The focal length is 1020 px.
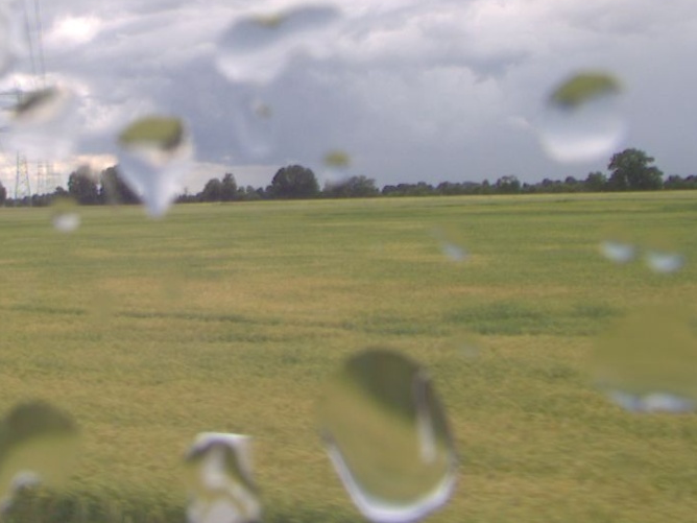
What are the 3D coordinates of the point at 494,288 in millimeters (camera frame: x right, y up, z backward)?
(3699, -681, -28012)

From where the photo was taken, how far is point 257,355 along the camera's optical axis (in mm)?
15260

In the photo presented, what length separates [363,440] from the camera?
9.56 meters

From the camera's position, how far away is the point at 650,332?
18.1 m

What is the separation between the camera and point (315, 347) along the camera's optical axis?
16741 mm

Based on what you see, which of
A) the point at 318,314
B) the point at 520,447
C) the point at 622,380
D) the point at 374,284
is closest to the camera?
the point at 520,447

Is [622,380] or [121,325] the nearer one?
[622,380]

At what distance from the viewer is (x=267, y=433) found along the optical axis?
31.9ft

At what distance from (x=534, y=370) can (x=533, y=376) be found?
30 cm

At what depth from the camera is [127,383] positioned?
12.7 metres

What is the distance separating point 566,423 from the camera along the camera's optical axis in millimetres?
10796

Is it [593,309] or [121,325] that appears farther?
[593,309]

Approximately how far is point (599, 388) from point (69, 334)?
937cm

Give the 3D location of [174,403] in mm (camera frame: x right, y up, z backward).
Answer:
(-1918, -1513, -11185)

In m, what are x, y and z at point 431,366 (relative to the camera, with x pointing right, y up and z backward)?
(1.03, -1.33, -13.88)

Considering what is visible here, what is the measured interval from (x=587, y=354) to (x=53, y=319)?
1055cm

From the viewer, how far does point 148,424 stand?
10008 mm

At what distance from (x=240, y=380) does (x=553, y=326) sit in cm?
771

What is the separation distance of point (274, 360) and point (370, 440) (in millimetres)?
5000

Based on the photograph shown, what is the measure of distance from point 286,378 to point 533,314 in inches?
367

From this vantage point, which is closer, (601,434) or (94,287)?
(601,434)

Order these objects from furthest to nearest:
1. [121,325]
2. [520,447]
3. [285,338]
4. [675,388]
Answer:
1. [121,325]
2. [285,338]
3. [675,388]
4. [520,447]

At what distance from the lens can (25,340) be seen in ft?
55.5
